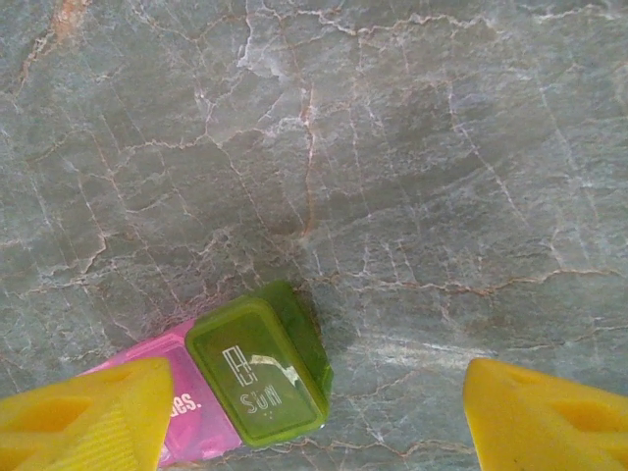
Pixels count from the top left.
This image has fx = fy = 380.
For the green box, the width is 3.3 cm.
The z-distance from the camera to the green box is 10.2 cm.
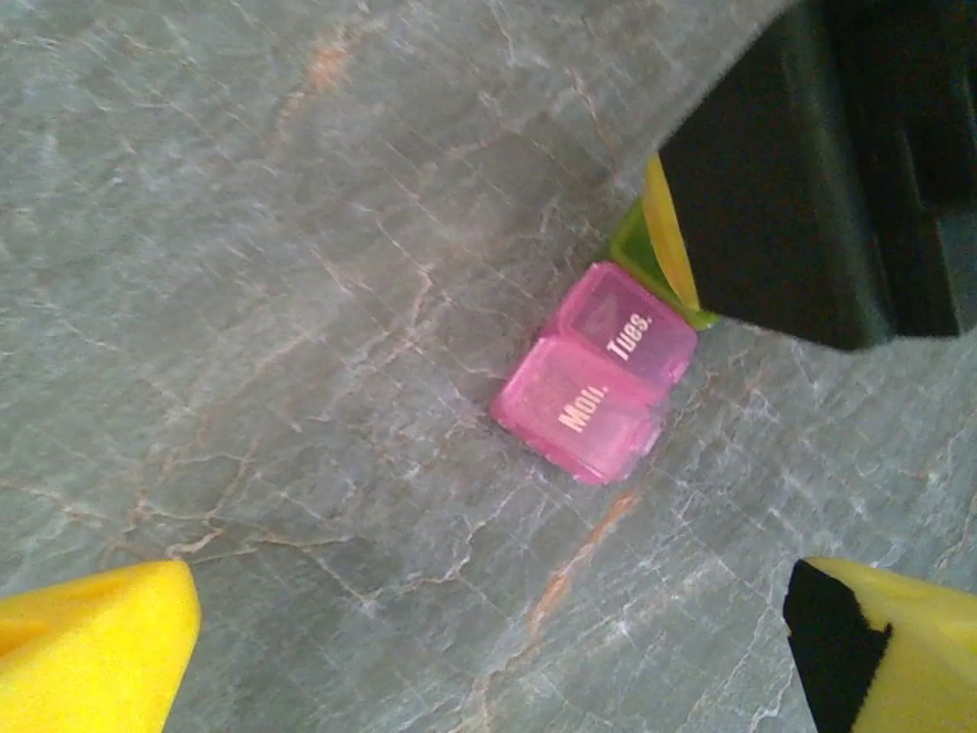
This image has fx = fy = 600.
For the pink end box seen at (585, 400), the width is 4.2 cm.
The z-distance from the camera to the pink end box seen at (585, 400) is 16.9 cm.
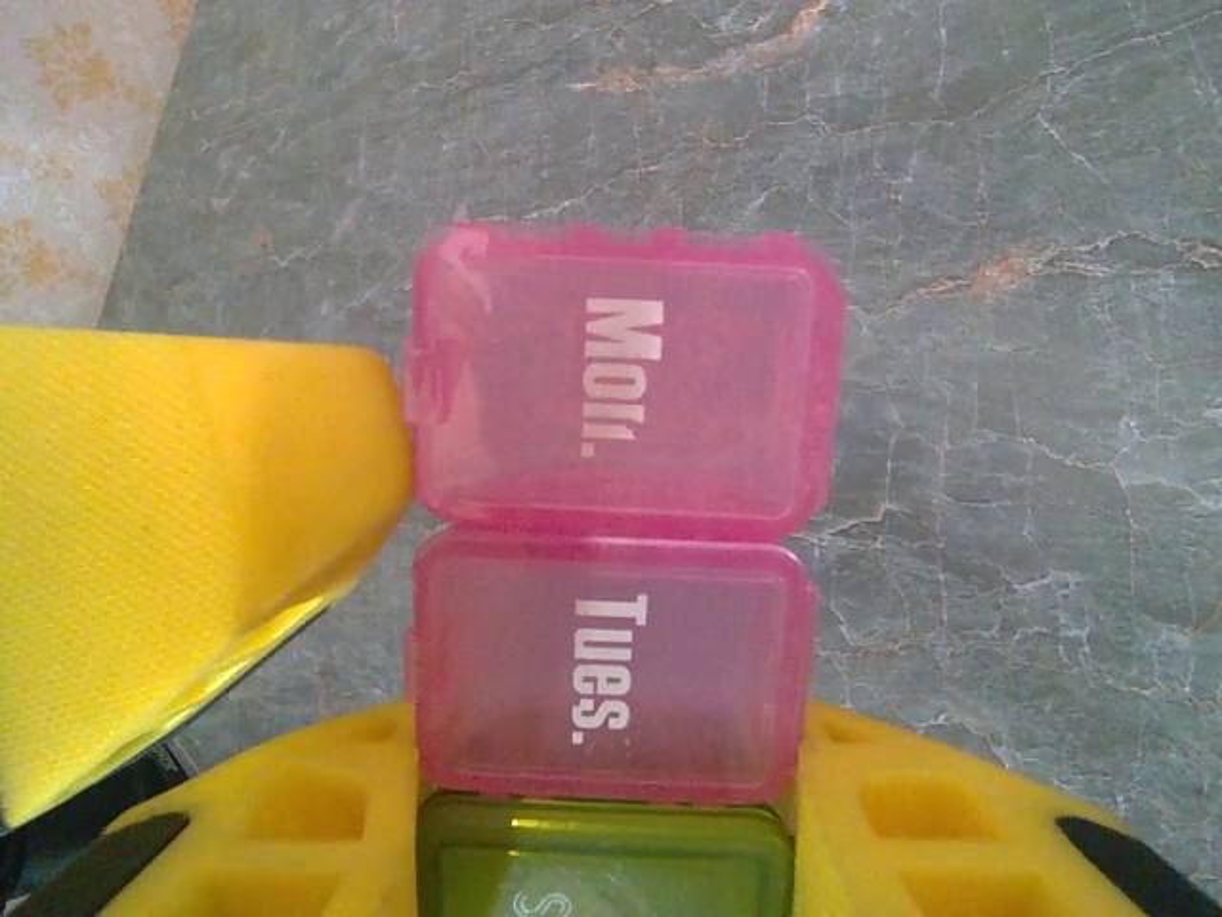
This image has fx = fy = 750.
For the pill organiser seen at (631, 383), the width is 2.8 cm.
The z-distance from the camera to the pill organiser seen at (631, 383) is 6.9 cm.
